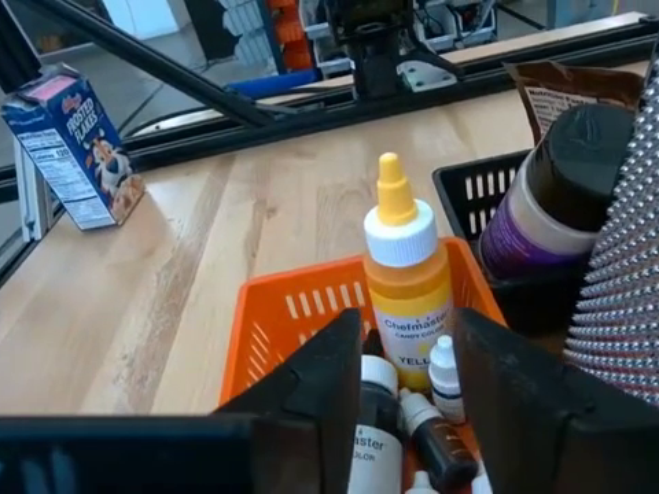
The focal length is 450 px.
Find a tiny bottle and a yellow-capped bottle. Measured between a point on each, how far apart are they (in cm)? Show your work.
Tiny bottle: pixel (441, 368), depth ≈ 18.1 cm
Yellow-capped bottle: pixel (405, 260), depth ≈ 16.6 cm
Difference in the image plane ≈ 4.7 cm
Depth difference = 18.1 − 16.6 = 1.5 cm
Straight-line distance = √(difference in the image plane² + depth difference²) = √(4.7² + 1.5²) = 4.9 cm
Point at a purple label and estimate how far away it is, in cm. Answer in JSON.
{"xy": [512, 253], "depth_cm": 20.3}
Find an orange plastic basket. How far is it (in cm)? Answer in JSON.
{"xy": [293, 301], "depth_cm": 22.7}
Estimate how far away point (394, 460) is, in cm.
16.4
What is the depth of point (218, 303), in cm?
30.3
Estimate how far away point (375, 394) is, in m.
0.187
